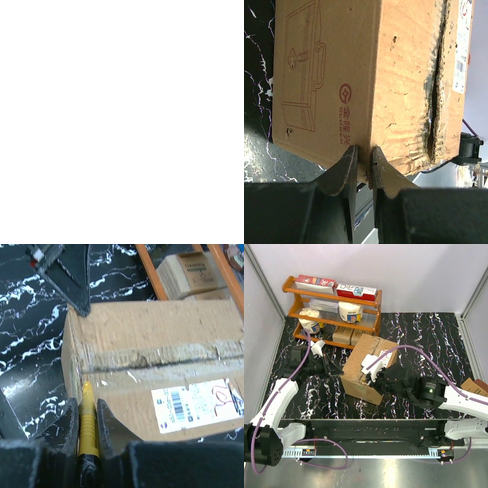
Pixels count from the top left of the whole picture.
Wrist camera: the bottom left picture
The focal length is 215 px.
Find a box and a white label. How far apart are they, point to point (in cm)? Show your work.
Box: at (161, 331), depth ≈ 28.4 cm
White label: at (196, 402), depth ≈ 26.6 cm
Offset in the image plane ≈ 10.0 cm
Depth offset = 28.4 - 26.6 = 1.8 cm
Total distance = √(offset in the image plane² + depth offset²) = √(10.0² + 1.8²) = 10.2 cm
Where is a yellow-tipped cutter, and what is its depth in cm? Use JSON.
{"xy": [87, 410], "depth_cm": 12.7}
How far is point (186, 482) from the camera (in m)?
0.031
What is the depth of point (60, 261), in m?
0.230
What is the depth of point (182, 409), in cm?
26.0
